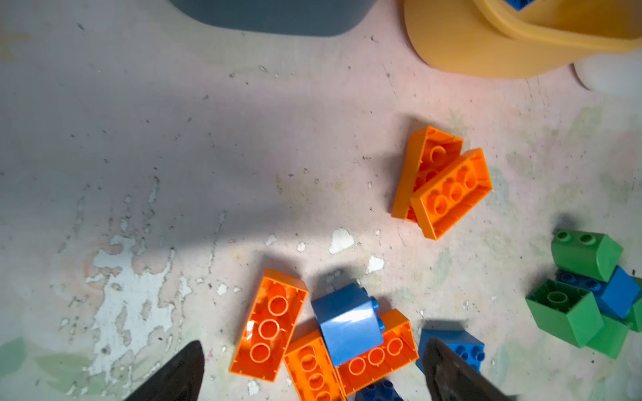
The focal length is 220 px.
| far object the green brick at <562, 305> vs the blue brick at <351, 324> | The green brick. |
| measured depth of the yellow container | 13 centimeters. |
| the blue brick at <351, 324> width, estimated | 4 centimeters. |
| distance the green brick at <562, 305> to the yellow container at <480, 38> | 23 centimeters. |
